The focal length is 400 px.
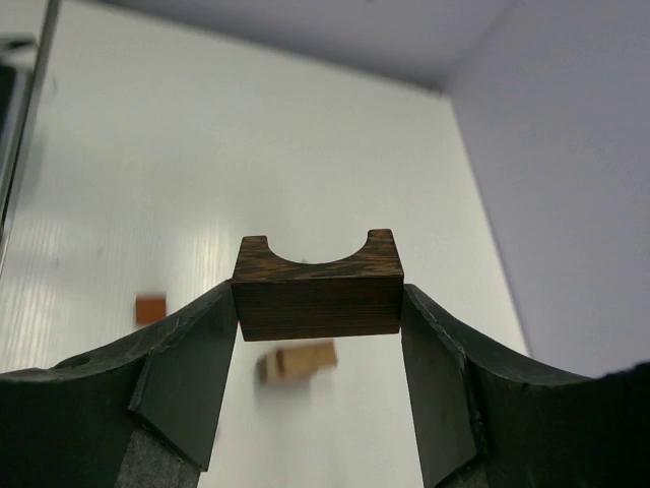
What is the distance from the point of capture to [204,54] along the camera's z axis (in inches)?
25.86

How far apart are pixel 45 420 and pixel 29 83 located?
1.923ft

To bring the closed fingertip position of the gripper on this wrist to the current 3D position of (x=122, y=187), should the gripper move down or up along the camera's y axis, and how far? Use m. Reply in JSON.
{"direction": "up", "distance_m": 0.086}

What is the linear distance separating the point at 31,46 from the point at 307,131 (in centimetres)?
39.1

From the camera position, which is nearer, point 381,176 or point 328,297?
point 328,297

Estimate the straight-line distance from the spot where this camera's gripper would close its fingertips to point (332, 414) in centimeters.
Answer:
37.7

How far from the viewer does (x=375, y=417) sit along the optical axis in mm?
496

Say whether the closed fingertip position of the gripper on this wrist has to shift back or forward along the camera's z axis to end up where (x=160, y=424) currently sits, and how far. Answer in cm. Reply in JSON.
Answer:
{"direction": "back", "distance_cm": 6.7}

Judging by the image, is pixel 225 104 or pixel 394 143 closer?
pixel 225 104

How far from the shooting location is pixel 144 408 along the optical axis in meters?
0.07

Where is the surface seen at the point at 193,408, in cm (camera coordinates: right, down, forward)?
(-3.5, 4.2, 10.0)

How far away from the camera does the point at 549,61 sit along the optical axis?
64.9cm

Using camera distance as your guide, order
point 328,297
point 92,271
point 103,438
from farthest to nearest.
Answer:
1. point 92,271
2. point 328,297
3. point 103,438

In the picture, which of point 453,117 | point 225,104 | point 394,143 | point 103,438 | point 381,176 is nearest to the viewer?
point 103,438

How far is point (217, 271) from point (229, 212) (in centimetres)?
8.8

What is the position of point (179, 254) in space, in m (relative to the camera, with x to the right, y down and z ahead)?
(-0.188, 0.016, 0.487)

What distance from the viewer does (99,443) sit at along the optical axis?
62 mm

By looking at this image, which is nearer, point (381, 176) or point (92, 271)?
point (92, 271)

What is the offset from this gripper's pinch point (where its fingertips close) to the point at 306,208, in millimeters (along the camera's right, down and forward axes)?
(-35, -68, 449)

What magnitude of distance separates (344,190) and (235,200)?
0.597 feet

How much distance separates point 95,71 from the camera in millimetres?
556

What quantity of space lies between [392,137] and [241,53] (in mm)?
310

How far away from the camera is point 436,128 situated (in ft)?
2.72

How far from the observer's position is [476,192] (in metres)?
0.78

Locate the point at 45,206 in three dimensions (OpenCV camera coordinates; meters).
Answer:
(-0.327, -0.040, 0.448)

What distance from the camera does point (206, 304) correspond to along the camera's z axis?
0.380 ft

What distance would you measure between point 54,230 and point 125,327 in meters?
0.14
